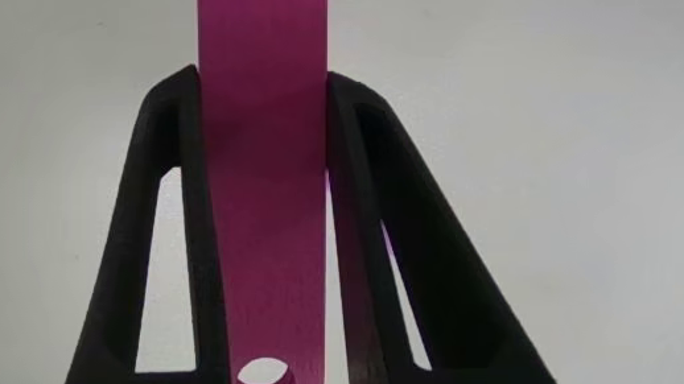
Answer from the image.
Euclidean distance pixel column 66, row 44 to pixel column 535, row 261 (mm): 145
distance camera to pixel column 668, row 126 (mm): 256
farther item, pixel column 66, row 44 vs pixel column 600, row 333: pixel column 600, row 333
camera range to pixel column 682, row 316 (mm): 280
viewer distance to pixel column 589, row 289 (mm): 266
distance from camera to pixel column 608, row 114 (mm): 248
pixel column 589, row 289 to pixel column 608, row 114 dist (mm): 53
